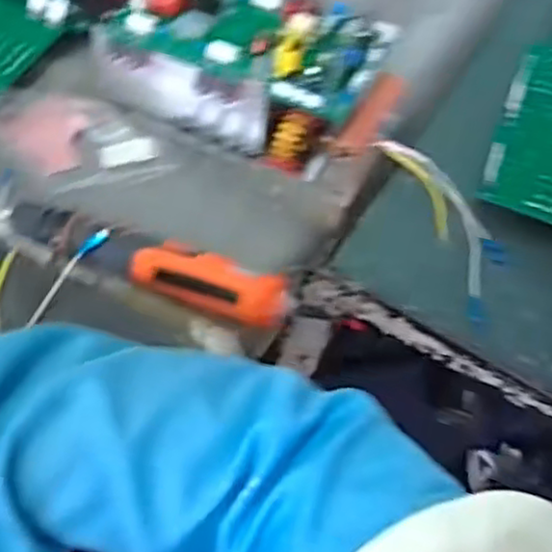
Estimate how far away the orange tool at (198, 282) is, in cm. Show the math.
Edge pixels: (129, 260), (287, 311)
Physical size across the line of sight: about 12.4 cm
Apparent size = sqrt((287 - 129)^2 + (311 - 260)^2) = 166 px
Focal length: about 690 px
Distance from the camera = focal length * physical size / apparent size = 690 * 12.4 / 166 = 51.5 cm
